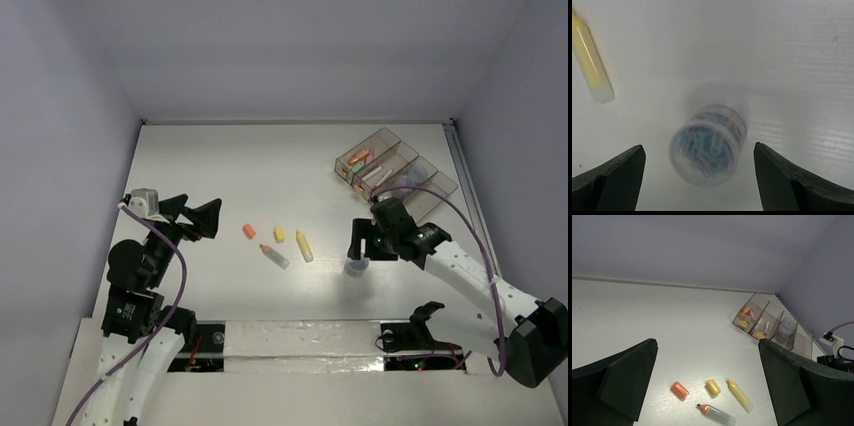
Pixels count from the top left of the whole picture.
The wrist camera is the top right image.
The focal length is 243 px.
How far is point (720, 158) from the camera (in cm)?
20.2
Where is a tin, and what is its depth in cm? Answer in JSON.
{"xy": [707, 144], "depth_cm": 20.2}
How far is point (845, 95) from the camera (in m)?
0.200
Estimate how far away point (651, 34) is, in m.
0.232
